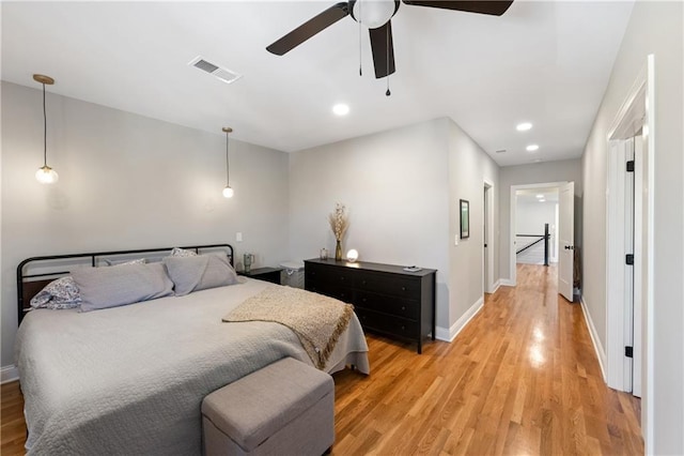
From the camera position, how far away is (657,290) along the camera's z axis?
1261 millimetres

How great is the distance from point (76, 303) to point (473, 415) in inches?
130

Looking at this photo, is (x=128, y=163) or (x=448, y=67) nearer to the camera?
(x=448, y=67)

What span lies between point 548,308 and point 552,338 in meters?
1.40

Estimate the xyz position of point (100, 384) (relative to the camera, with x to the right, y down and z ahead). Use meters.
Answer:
(-1.09, 0.71, 1.26)

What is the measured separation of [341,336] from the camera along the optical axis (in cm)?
236

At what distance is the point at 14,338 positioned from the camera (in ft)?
8.00

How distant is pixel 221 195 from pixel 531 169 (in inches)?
234

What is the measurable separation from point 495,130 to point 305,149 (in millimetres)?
2830

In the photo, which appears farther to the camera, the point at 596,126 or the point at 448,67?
the point at 596,126

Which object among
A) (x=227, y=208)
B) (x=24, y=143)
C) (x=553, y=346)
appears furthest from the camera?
(x=227, y=208)

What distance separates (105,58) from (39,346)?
2.02 metres

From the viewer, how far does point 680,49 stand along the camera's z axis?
1.07 metres

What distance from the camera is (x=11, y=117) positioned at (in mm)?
2422

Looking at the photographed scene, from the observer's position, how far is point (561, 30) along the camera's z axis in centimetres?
179

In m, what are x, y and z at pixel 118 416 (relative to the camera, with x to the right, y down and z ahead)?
(-0.96, 0.81, 1.20)

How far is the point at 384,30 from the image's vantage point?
1.46 meters

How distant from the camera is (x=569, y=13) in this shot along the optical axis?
164cm

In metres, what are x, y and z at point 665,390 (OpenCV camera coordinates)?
(1.36, 0.68, 1.18)

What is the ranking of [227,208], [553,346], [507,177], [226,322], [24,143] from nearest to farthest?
[226,322]
[24,143]
[553,346]
[227,208]
[507,177]

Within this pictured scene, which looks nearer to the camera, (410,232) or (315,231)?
(410,232)

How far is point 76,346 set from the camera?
1.62 m

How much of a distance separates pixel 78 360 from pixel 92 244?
73.5 inches
